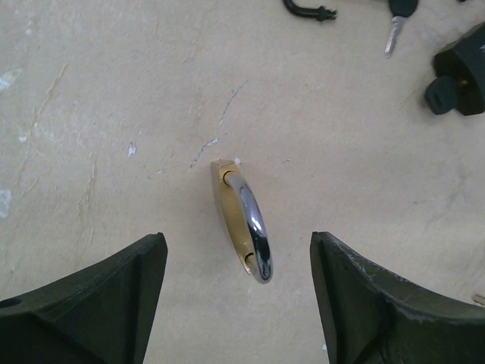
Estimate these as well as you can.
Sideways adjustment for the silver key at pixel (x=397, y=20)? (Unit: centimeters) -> right 11.7
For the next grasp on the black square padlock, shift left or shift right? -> right
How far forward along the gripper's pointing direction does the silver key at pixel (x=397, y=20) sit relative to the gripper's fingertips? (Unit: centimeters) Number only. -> 17.9
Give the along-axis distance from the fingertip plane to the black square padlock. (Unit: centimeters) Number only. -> 13.9
